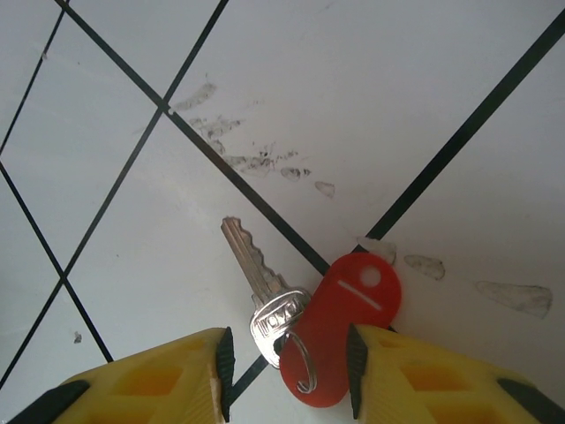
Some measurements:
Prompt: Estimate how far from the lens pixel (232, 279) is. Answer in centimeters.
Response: 12.2 centimeters.

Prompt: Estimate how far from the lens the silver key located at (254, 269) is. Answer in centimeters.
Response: 11.8 centimeters.

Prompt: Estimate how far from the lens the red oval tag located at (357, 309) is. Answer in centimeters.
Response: 9.7 centimeters.

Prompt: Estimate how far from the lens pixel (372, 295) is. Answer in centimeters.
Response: 9.6 centimeters.

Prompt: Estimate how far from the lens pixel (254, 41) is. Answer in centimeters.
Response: 12.3 centimeters.

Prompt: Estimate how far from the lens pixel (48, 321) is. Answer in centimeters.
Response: 17.5 centimeters.

